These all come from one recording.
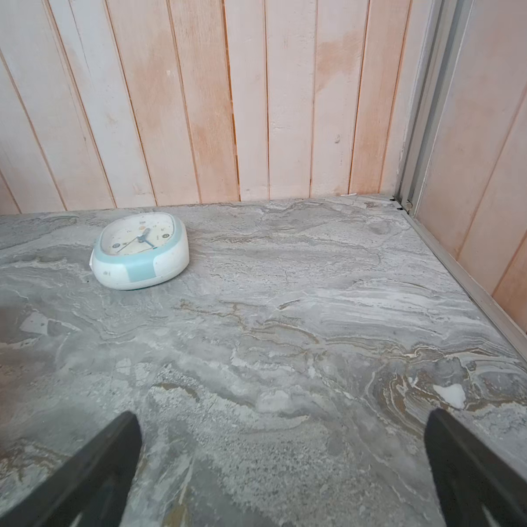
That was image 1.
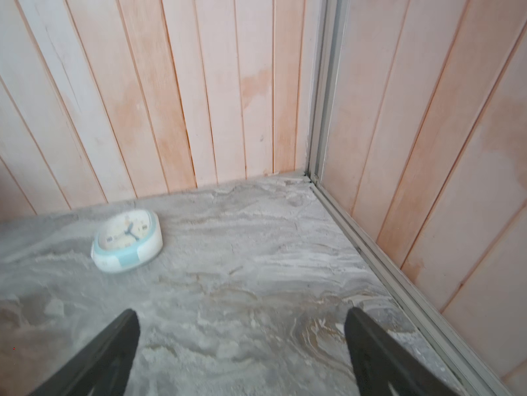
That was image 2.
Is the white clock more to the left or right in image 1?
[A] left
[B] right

[A]

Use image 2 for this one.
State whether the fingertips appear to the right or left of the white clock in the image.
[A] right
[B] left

[A]

